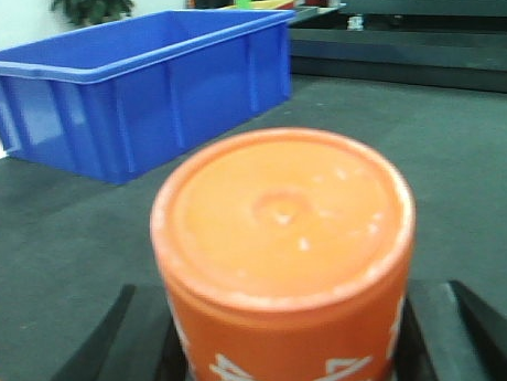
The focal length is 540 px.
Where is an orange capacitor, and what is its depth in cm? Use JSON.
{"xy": [281, 288], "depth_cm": 8.3}
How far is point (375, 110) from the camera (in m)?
0.998
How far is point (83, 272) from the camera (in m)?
0.605
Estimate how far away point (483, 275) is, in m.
0.534
